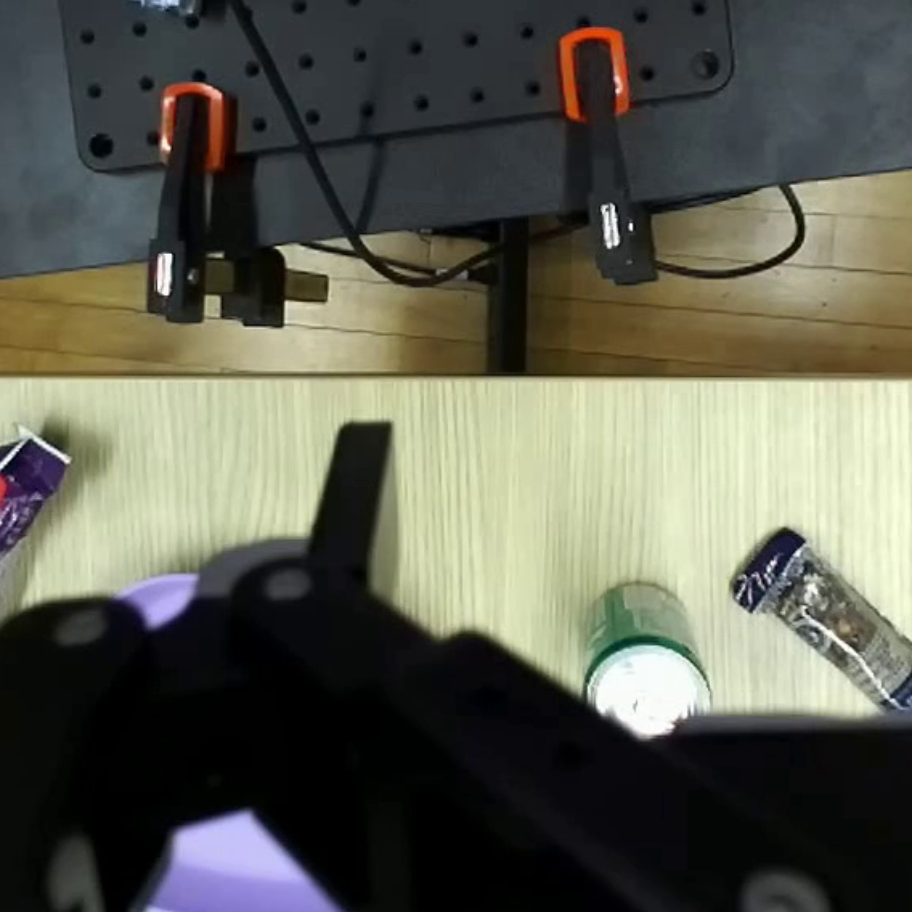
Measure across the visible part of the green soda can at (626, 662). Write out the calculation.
Actual span ≈ 5.3 cm
Endpoints: (583, 677), (694, 640)
Apparent span = √((694 - 583)² + (677 - 640)²) = 117 px
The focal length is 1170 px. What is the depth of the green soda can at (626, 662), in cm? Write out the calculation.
Distance = focal length × actual span / apparent span = 1170 × 5.3 / 117 = 53.0 cm
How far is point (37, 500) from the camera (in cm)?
60.9
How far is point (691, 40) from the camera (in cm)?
51.6
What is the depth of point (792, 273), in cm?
129.7
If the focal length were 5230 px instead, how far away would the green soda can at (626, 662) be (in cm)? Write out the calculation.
Distance = focal length × actual span / apparent span = 5230 × 5.3 / 117 = 236.9 cm
